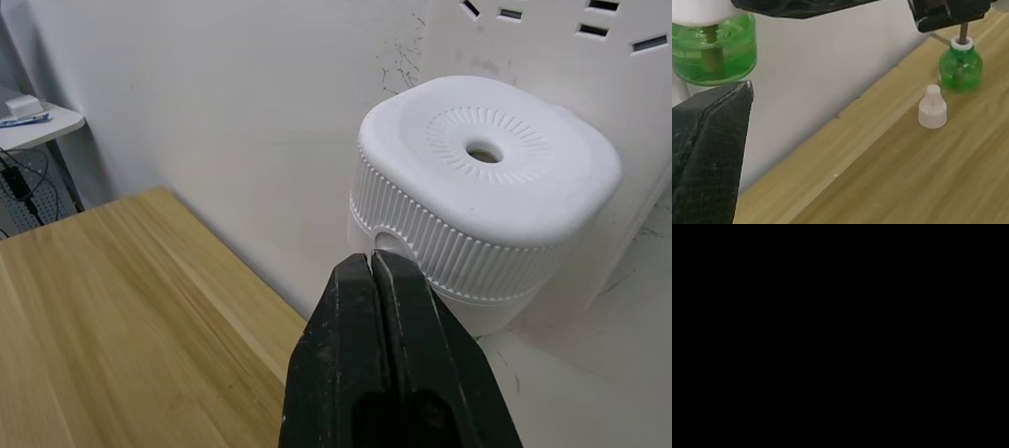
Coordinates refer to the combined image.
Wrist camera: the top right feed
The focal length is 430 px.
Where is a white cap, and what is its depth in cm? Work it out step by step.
Location: (933, 107)
Edge pixels: (932, 84), (932, 128)
Apparent size = 128 - 84 = 44 px
Physical size ≈ 4.4 cm
Depth = focal length · physical size / apparent size = 430 · 4.4 / 44 = 43.0 cm
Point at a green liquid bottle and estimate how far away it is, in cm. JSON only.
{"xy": [708, 47], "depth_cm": 20.6}
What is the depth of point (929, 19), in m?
0.176
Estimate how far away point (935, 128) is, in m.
0.420
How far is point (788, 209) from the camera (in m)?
0.369
